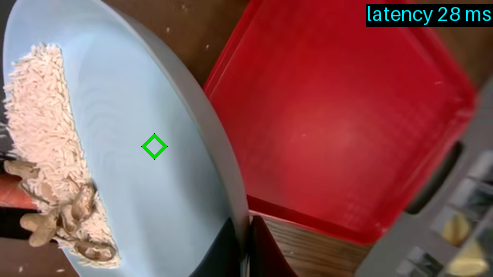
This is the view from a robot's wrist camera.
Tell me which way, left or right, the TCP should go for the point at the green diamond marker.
To center on the point at the green diamond marker, the arm must translate left.
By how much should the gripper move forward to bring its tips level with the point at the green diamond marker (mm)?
Counting only the direction the gripper points, the point at the green diamond marker is ahead of the jaw tips by 34 millimeters.
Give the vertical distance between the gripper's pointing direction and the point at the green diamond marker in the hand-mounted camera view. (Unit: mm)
According to the wrist camera, the point at the green diamond marker sits relative to the claw's center line at 17 millimeters up.
